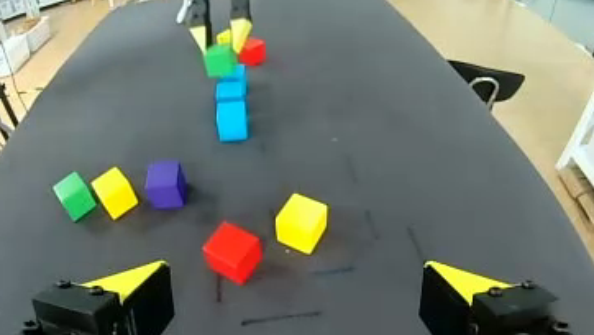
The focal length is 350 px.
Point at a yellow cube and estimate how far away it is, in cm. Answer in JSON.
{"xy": [304, 215], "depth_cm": 25.9}
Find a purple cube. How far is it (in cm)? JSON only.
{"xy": [164, 181], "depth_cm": 28.2}
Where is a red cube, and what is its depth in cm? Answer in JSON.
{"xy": [235, 248], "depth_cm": 23.6}
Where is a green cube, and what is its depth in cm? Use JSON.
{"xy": [74, 194], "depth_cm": 26.7}
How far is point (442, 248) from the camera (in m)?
0.27
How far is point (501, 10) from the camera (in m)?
3.18
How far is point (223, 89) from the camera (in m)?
0.39
